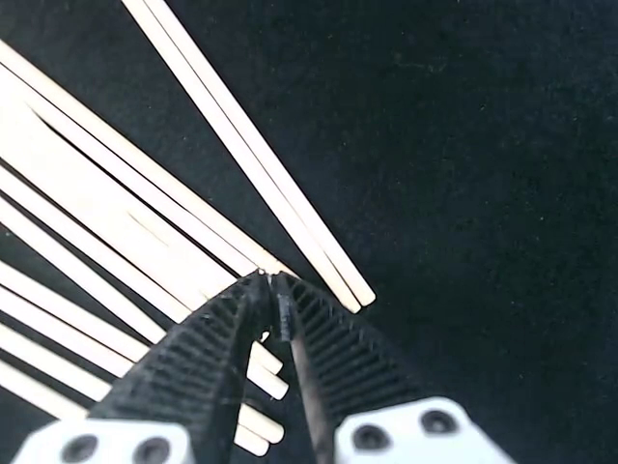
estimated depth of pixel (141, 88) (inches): 6
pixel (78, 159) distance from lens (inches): 6
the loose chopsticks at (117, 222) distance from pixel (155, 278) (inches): 1
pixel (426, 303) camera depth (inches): 6
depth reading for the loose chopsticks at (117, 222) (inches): 6
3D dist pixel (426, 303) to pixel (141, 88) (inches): 5
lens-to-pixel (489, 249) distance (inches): 6
